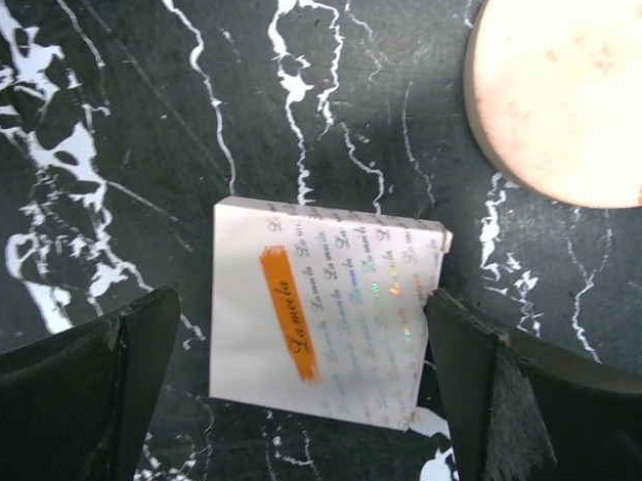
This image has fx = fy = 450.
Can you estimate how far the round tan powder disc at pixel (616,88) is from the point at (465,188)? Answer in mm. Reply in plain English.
Measured point to point, the point at (465,188) and the round tan powder disc at pixel (616,88) are 51 millimeters apart.
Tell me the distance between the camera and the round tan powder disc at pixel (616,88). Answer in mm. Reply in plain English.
The camera's distance to the round tan powder disc at pixel (616,88) comes out to 127 millimeters.
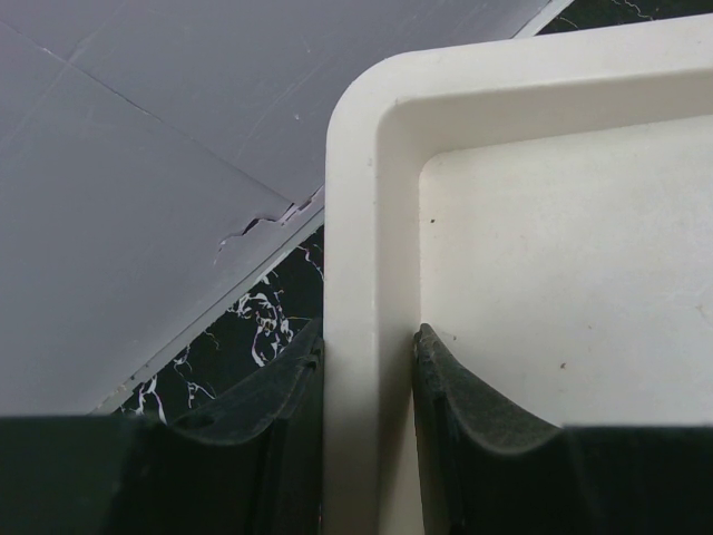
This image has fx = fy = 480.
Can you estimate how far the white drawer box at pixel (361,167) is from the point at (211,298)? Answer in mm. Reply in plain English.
Measured point to point, the point at (211,298) and the white drawer box at pixel (361,167) are 385 millimeters apart.
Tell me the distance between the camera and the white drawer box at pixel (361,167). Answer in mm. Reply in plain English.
The camera's distance to the white drawer box at pixel (361,167) comes out to 125 millimeters.
